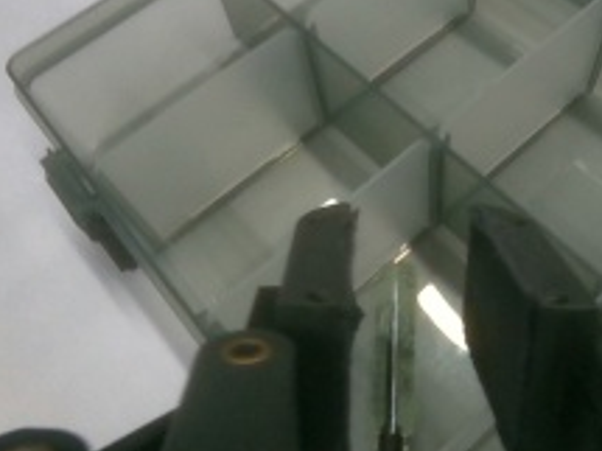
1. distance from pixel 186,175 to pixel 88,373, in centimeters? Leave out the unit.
5.9
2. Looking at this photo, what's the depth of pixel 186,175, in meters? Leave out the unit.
0.164
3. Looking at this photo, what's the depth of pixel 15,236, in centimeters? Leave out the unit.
19.2
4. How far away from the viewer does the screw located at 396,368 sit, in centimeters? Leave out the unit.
14.9
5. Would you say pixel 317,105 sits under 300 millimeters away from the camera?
yes
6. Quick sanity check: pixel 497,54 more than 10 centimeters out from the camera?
yes
